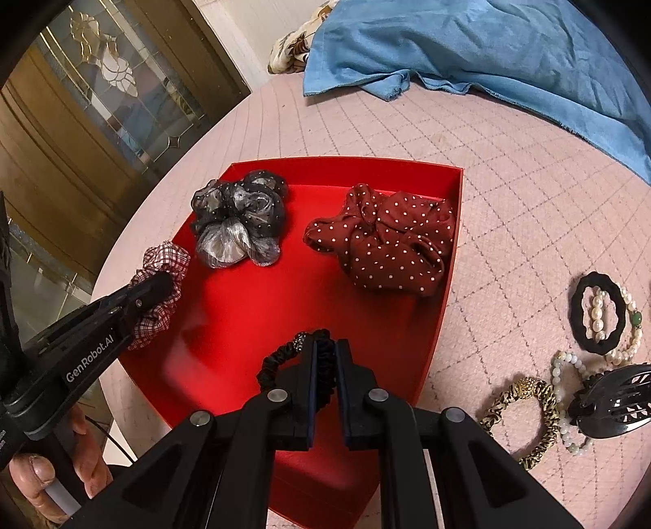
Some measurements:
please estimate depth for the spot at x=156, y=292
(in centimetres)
around 13.9 centimetres

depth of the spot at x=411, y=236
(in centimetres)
around 13.8 centimetres

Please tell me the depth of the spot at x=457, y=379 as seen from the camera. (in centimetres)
around 12.0 centimetres

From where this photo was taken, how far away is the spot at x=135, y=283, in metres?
around 0.142 metres

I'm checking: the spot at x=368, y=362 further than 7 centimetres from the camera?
yes

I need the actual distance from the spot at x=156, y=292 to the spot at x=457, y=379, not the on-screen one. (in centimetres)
around 19.4 centimetres

